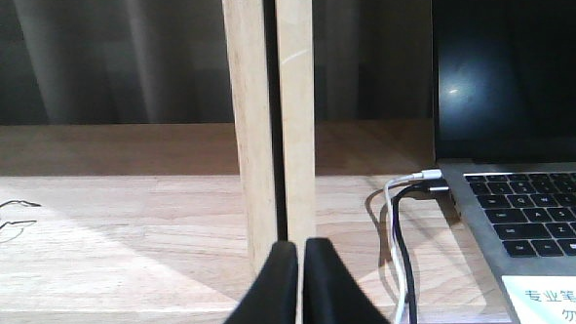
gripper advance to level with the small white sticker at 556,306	0.144 m
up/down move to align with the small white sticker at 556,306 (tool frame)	down: 0.129 m
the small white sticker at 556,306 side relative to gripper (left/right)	right
